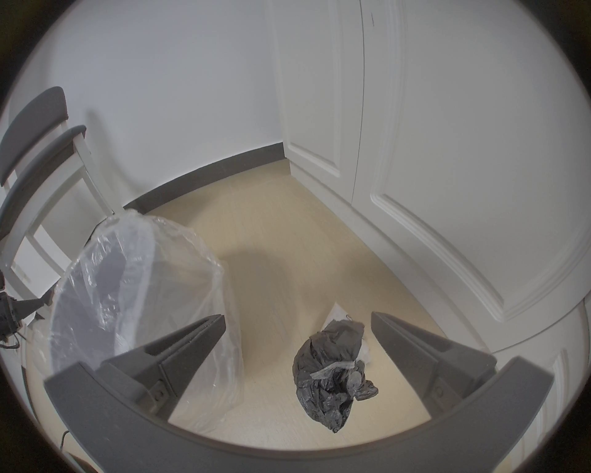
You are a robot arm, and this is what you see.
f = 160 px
Input: What depth would a depth sensor at the camera report for the spot at pixel (364, 298)? No need to be exact.
Output: 11 in
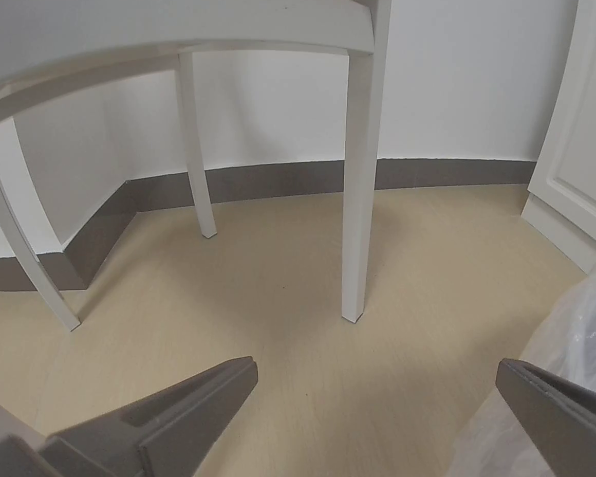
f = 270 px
Input: What depth would a depth sensor at the camera report for the spot at pixel (220, 271)? No need to be exact.
Output: 20 in
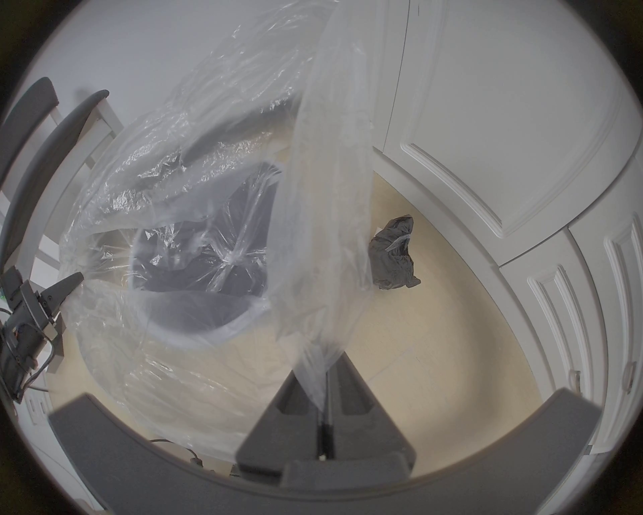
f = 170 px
Input: What depth would a depth sensor at the camera report for the spot at pixel (403, 246)? No need to be exact.
Output: 9 in
